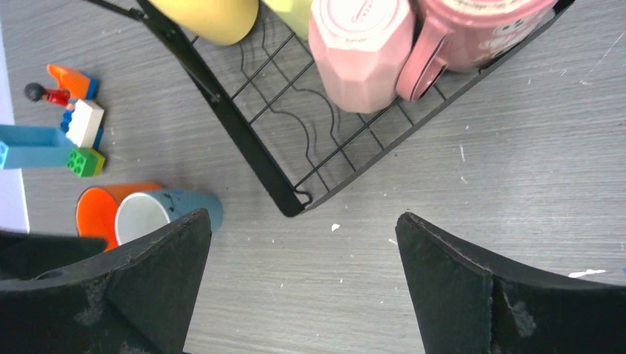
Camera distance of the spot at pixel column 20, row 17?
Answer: 53.3 centimeters
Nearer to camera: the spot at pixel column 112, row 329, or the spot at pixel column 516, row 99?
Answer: the spot at pixel column 112, row 329
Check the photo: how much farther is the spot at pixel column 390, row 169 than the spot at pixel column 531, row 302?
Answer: 27.6 centimeters
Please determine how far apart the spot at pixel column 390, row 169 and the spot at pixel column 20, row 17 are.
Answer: 66.0 centimeters
